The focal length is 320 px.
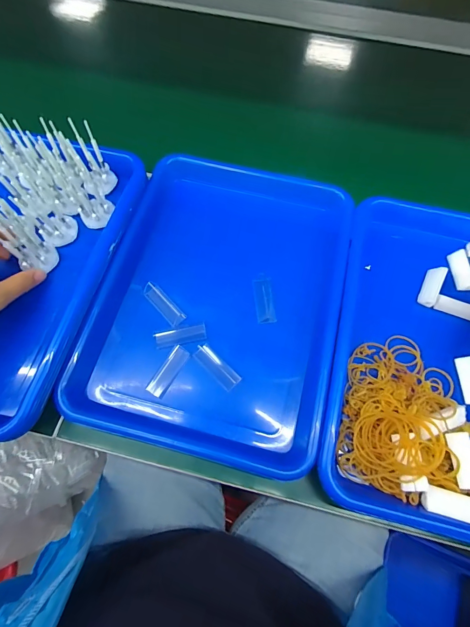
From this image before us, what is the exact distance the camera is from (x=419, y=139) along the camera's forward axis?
81.4 cm

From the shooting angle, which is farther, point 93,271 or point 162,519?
point 162,519

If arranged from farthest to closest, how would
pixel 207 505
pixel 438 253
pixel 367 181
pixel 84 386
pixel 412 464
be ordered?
pixel 367 181 > pixel 207 505 > pixel 438 253 > pixel 84 386 > pixel 412 464

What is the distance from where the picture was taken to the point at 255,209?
415 millimetres

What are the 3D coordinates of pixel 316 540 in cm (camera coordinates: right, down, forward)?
(10.3, 28.6, 40.9)

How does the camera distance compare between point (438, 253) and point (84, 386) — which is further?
point (438, 253)

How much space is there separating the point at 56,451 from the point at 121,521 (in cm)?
40.2

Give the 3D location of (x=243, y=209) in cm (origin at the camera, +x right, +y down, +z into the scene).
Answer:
(1.1, -13.2, 41.4)

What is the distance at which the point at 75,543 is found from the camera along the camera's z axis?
0.920ft

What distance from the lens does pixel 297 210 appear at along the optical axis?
1.327ft

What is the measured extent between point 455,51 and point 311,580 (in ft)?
4.313

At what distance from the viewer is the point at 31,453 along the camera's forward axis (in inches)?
27.17

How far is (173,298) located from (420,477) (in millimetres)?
285

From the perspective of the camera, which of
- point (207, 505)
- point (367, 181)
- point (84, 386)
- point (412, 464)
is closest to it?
point (412, 464)

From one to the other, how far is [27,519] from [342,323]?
748 mm

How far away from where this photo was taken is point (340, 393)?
299 mm

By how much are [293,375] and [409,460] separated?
4.75 inches

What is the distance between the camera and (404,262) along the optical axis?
379 mm

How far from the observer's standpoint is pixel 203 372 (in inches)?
13.11

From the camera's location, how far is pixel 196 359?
333mm

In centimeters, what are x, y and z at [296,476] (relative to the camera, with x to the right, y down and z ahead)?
(5.3, 13.9, 27.8)

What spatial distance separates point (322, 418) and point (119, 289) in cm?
24.5
